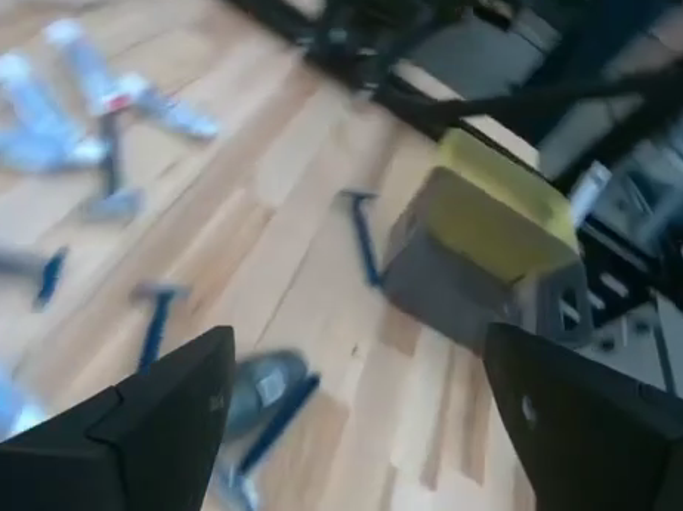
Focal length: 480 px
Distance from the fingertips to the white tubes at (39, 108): 40 centimeters.
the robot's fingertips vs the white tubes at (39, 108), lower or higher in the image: Lower.
